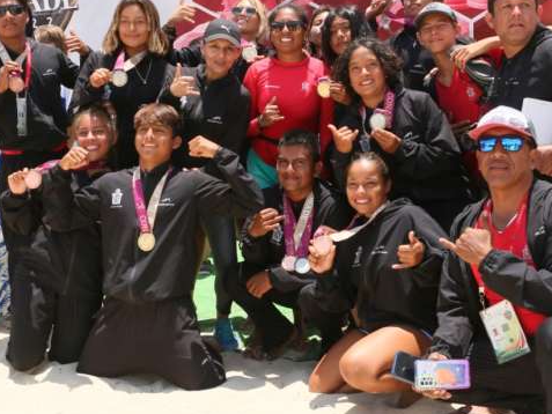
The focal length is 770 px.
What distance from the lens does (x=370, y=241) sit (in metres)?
3.68

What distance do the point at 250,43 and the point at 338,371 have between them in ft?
7.27

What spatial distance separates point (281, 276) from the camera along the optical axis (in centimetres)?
404

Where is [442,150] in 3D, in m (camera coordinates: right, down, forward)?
(0.82, -0.28, 3.78)

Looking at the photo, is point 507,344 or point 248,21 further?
point 248,21

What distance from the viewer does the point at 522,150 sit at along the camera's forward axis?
2901 millimetres

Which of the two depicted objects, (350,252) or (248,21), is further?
(248,21)

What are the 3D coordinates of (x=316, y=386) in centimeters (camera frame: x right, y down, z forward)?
(19, 86, 369)

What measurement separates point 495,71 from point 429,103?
36cm

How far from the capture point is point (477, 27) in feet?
22.2

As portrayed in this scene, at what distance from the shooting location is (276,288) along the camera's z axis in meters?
4.11

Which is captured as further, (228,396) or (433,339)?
(228,396)

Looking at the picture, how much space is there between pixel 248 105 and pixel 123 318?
1.31 meters

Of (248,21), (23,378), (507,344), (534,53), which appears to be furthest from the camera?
(248,21)

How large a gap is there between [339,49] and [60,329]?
7.21ft

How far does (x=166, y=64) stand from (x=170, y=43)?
0.84 ft

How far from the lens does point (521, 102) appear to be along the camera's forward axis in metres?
3.35

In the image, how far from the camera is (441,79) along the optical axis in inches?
162

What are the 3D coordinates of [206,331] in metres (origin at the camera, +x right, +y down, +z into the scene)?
(-0.43, 0.77, 4.81)

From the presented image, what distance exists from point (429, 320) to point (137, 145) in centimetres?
172

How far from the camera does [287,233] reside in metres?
4.09

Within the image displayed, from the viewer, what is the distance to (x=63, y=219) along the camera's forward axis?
409 cm

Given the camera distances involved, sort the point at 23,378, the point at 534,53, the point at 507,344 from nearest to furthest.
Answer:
the point at 507,344
the point at 534,53
the point at 23,378
